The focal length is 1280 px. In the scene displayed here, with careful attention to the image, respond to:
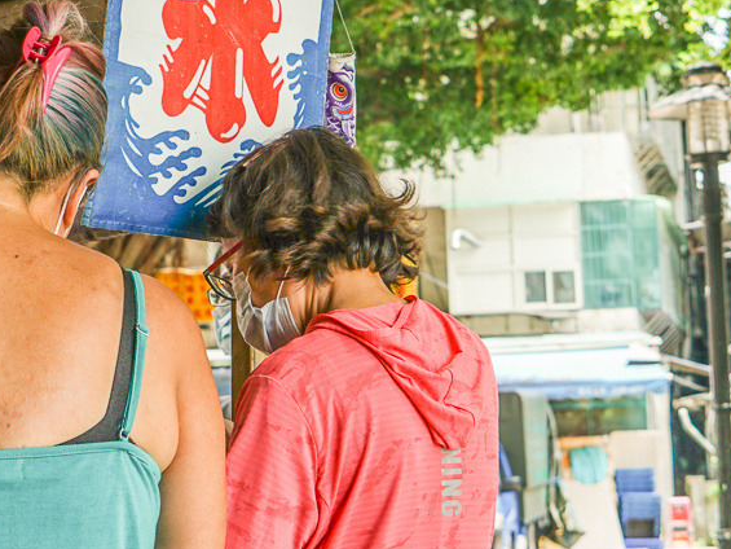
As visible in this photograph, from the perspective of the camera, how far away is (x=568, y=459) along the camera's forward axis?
65.6 ft

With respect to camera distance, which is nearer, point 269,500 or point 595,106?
point 269,500

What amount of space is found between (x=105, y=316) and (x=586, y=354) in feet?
66.7

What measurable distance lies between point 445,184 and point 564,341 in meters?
3.62

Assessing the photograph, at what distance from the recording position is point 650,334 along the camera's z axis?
24750 millimetres

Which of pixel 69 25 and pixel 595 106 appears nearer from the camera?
pixel 69 25

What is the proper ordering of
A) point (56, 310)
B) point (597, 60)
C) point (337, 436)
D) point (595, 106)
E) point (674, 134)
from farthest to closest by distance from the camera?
point (674, 134), point (595, 106), point (597, 60), point (337, 436), point (56, 310)

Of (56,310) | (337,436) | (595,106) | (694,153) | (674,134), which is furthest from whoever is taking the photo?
(674,134)

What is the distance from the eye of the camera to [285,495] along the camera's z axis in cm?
171

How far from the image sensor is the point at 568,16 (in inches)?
460

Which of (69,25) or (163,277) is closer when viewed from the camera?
(69,25)

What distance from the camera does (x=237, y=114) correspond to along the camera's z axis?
2.69 meters

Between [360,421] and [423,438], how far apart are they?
0.10 metres

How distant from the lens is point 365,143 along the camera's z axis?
496 inches

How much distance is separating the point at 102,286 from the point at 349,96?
1751mm

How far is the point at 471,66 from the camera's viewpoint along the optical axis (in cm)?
1244

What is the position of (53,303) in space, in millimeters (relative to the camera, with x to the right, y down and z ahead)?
(-371, 34, 1500)

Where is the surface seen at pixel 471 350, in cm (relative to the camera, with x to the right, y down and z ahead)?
(16, 12, 196)

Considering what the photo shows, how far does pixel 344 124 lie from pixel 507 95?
943 centimetres

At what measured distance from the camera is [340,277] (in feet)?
6.41

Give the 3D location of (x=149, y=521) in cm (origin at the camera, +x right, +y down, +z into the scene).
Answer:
(-26, 30, 153)

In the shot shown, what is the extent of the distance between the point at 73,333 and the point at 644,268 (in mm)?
22475

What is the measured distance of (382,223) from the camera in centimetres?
197
